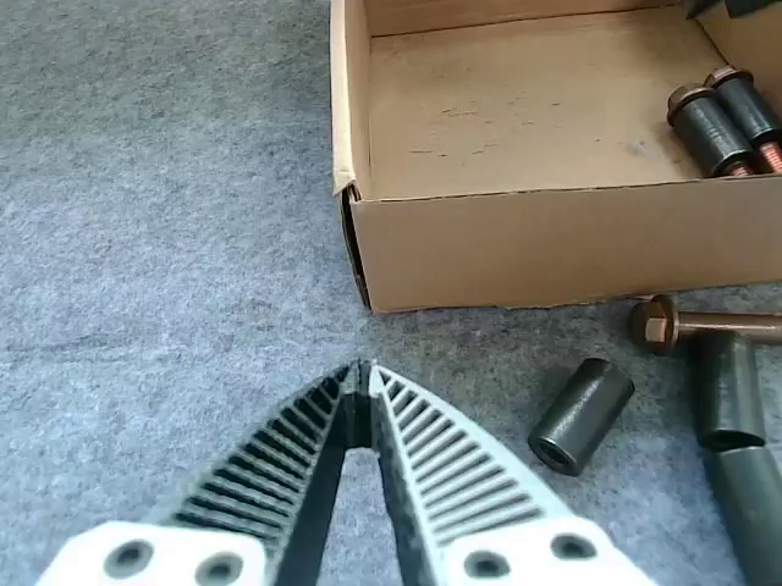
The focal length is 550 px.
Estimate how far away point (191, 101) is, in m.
0.28
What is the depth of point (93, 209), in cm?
24.2
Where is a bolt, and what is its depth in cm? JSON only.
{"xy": [709, 322], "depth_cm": 18.6}
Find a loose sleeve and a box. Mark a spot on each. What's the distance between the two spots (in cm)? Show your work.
Loose sleeve: at (583, 416), depth ≈ 16.7 cm
Box: at (526, 244), depth ≈ 17.3 cm
Gap across the image ≈ 5.4 cm
Depth gap = 17.3 - 16.7 = 0.6 cm
Straight-line distance = √(gap across the image² + depth gap²) = √(5.4² + 0.6²) = 5.4 cm
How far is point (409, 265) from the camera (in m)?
0.18
